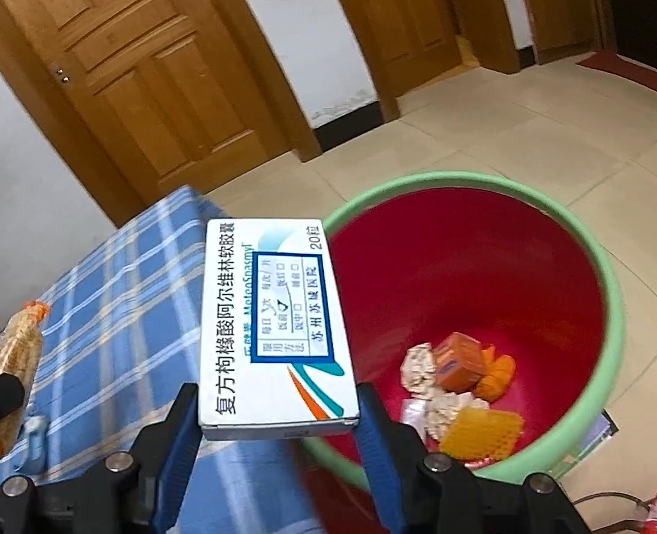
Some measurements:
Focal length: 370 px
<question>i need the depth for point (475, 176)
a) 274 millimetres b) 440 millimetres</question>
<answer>a)</answer>
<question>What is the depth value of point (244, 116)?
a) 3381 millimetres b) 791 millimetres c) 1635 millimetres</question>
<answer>c)</answer>
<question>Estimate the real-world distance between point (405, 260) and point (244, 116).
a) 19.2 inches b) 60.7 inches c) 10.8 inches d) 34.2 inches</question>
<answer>b)</answer>
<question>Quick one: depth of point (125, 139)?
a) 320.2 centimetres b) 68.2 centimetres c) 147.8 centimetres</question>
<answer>c)</answer>
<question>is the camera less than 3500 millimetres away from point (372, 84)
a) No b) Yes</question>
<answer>b)</answer>
